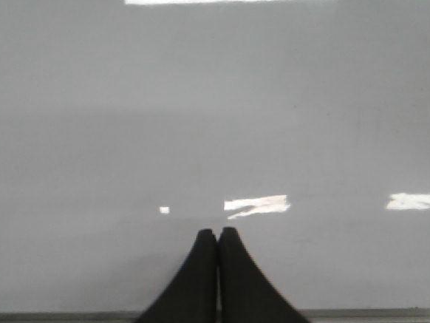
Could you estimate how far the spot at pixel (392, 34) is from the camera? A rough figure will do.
Approximately 15 centimetres.
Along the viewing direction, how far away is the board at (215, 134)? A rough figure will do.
It's 15 centimetres away.
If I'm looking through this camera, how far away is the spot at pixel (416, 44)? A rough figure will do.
15 centimetres from the camera.
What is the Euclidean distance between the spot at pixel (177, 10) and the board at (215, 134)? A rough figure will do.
5 centimetres or so.
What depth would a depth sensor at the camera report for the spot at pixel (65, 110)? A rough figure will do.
Around 15 centimetres.
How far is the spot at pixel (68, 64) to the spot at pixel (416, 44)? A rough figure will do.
I get 14 centimetres.
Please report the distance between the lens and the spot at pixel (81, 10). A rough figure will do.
About 15 centimetres.
